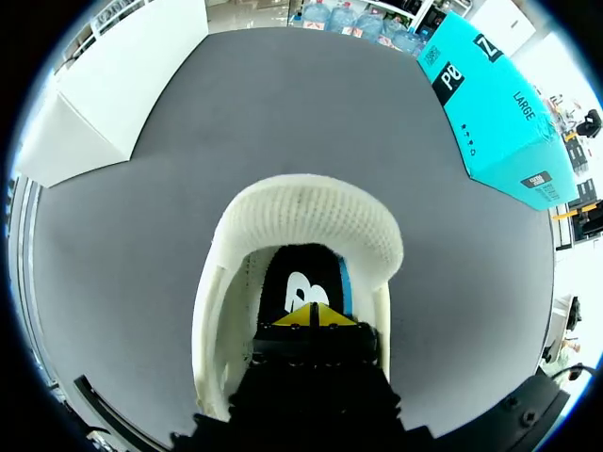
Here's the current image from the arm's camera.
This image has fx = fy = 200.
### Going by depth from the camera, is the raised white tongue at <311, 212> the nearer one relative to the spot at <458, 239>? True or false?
True

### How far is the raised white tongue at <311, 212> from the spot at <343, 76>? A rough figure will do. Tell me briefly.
~9 in

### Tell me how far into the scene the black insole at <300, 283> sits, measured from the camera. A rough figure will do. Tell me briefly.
5 in, roughly.

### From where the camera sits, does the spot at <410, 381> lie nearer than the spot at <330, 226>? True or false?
False

